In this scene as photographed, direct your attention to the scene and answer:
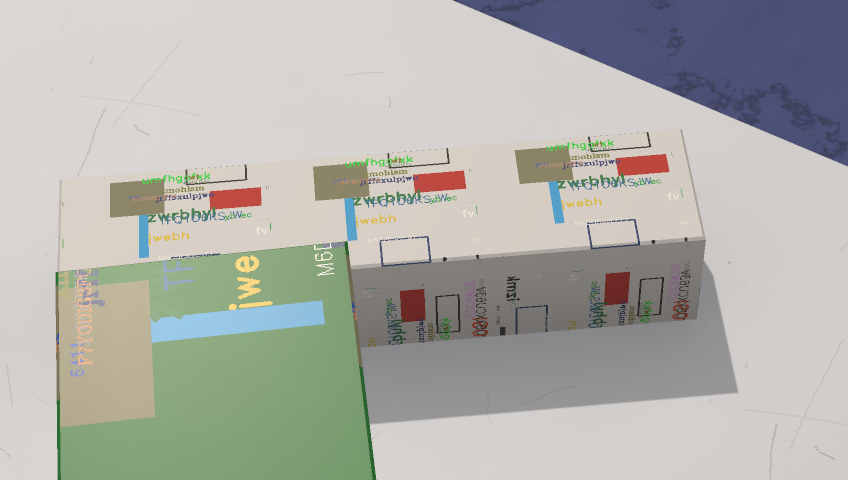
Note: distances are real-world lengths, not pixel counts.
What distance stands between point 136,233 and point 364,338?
78 millimetres

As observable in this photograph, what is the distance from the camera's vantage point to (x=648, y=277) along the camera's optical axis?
67.3 centimetres

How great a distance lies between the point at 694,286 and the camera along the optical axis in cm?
67.9

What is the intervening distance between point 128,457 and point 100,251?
0.204 meters

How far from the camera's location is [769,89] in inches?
79.86

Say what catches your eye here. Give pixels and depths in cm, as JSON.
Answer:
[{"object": "box", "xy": [434, 230], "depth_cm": 66.6}]

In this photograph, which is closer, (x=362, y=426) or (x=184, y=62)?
(x=362, y=426)

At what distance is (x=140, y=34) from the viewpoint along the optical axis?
0.779m

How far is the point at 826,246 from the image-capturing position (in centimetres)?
71.0

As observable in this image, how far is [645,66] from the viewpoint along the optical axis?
205.1 cm

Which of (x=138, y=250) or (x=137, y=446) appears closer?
(x=137, y=446)

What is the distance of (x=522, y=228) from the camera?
66.5 centimetres

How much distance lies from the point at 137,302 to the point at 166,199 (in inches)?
7.27

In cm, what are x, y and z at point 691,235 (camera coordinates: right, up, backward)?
(8.0, 0.1, -66.2)

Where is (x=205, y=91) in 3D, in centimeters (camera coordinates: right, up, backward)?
(-7.5, 5.1, -76.1)

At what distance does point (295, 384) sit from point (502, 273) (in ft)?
0.640

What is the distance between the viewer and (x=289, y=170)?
0.682 meters
